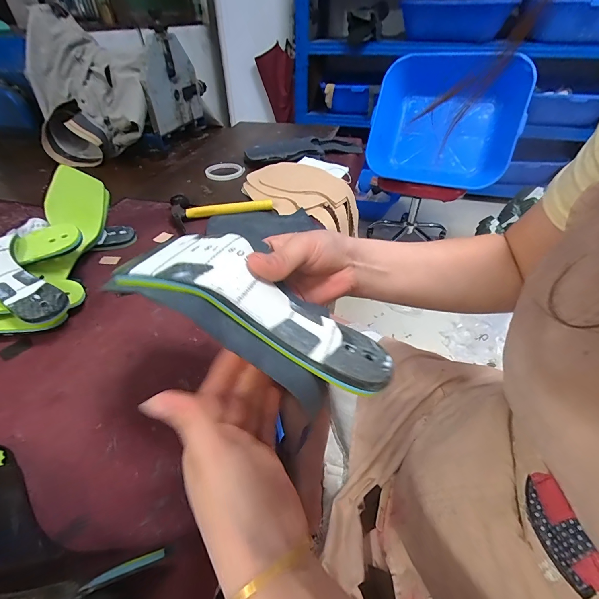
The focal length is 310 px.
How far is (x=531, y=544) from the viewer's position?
0.656 feet

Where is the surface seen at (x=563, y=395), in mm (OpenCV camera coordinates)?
(125, 45, 148)

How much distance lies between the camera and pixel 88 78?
80.2cm

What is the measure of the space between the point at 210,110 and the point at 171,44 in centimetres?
24.0

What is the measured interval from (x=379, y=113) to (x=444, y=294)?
4.619ft

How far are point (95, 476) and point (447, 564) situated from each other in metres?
0.301

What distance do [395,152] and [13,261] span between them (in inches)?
60.28

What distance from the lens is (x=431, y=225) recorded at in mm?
1827

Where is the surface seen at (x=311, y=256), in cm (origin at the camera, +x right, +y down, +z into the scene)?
(0.9, -3.4, 24.7)

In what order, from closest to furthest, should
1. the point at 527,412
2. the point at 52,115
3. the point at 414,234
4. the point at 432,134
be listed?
the point at 527,412
the point at 52,115
the point at 432,134
the point at 414,234

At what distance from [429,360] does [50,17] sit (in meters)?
1.164

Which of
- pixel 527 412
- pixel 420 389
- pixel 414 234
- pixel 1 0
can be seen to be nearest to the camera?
pixel 527 412

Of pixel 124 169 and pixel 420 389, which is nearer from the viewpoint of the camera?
pixel 420 389

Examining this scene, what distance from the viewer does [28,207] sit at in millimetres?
653

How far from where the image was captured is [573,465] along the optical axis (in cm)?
14.3

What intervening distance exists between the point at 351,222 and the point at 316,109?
1696 millimetres

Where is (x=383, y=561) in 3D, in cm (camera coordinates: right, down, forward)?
(8.0, 25.0, 29.9)

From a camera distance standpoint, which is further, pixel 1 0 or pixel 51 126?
pixel 1 0

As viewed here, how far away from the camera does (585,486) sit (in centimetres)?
13.7

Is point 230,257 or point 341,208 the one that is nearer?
point 230,257

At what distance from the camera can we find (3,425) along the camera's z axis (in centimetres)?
31.0

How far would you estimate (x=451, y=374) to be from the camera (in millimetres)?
388

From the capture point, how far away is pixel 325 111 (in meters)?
2.055
